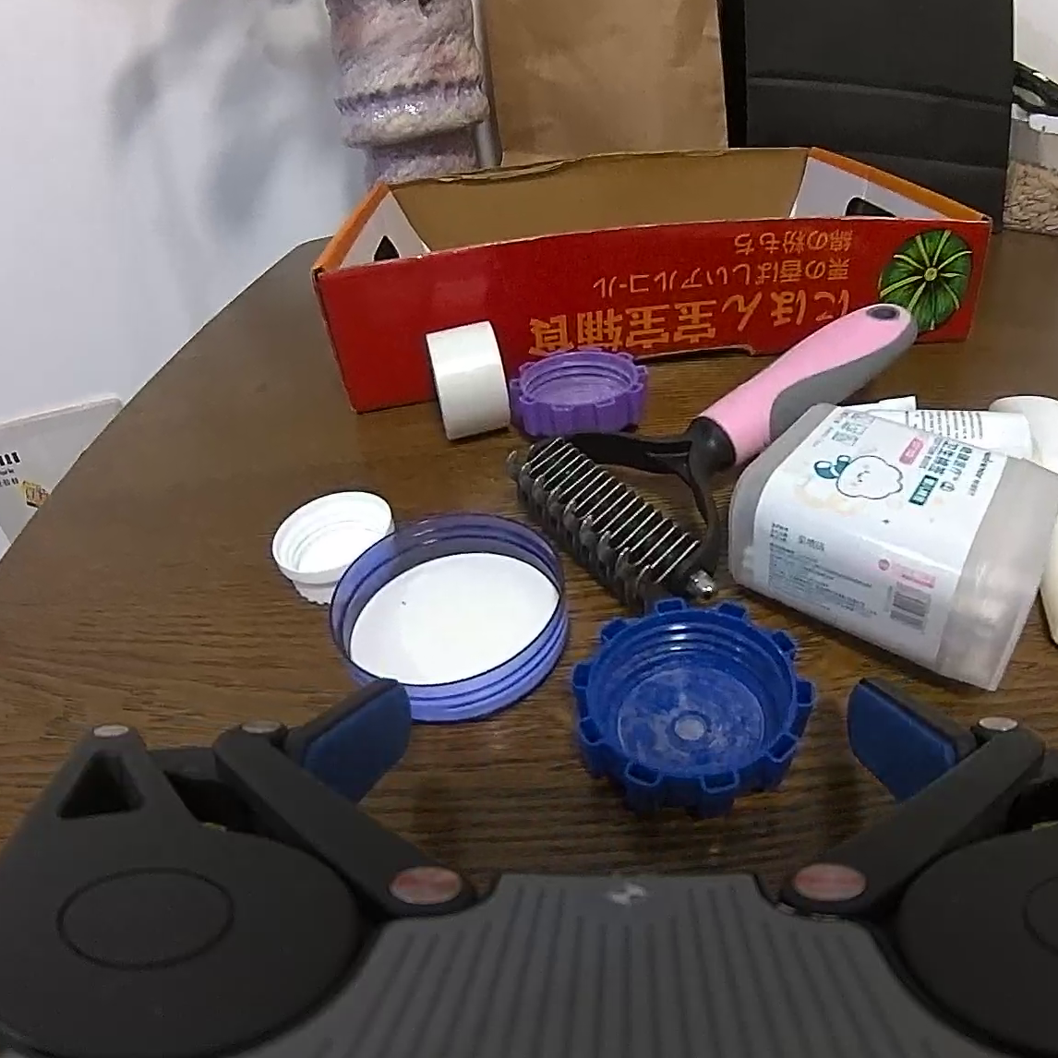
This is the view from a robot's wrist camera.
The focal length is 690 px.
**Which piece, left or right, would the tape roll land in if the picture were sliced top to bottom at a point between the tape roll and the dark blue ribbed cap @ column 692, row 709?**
left

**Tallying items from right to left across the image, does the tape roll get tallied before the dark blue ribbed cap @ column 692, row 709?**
no

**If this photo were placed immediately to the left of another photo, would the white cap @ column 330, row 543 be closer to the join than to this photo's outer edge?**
no

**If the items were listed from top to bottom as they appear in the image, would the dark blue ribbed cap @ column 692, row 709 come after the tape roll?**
yes

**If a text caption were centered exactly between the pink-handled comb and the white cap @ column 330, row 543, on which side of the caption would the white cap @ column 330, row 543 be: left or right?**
left

